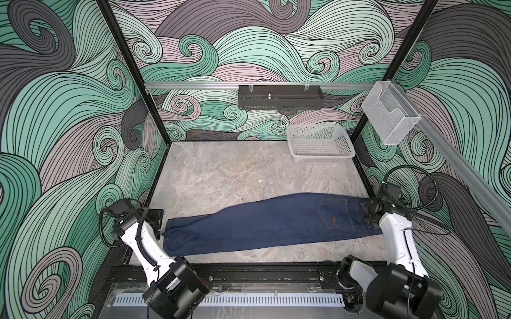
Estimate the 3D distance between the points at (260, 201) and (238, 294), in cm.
39.5
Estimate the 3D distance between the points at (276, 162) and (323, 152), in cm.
30.1
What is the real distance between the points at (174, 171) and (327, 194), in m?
0.849
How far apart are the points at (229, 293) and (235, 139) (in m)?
0.849
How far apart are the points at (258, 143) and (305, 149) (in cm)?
30.2
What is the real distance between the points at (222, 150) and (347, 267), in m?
0.856
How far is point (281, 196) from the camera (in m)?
0.996
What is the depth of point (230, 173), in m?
1.091
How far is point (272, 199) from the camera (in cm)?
97.5
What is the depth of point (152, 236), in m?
0.485
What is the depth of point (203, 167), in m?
1.116
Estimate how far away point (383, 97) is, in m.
0.965
